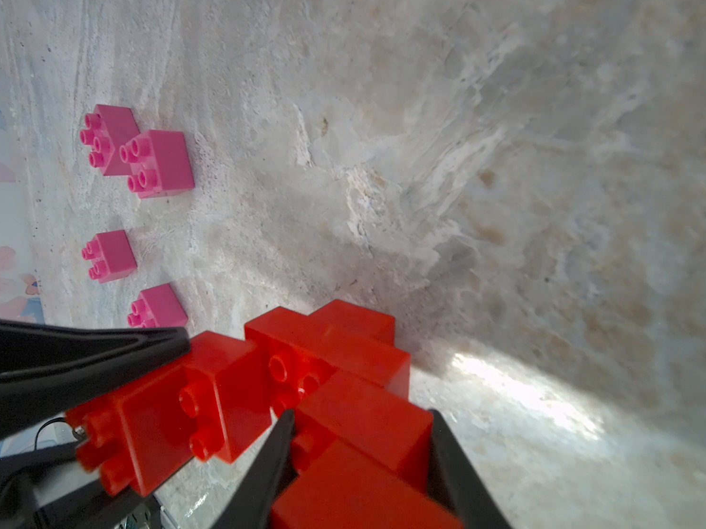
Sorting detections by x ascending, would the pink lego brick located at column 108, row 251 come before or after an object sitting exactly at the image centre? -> Before
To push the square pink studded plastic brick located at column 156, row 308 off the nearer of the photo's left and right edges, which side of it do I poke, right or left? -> Right
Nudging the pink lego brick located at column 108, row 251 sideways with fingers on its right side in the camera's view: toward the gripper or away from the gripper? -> Away from the gripper
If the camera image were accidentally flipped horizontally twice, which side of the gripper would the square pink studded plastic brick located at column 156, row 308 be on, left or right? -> Left
